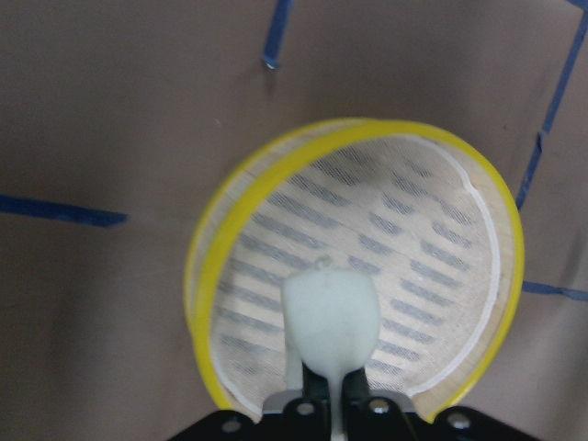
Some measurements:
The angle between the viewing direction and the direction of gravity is 24°.
